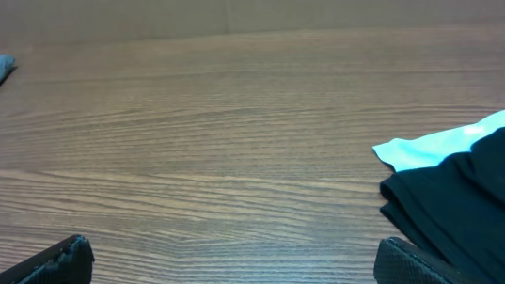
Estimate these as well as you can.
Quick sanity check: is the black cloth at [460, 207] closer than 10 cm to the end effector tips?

No.

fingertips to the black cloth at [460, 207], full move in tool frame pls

Right: 19.1 cm, then down: 8.6 cm, then forward: 13.9 cm.

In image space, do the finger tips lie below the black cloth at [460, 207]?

Yes.

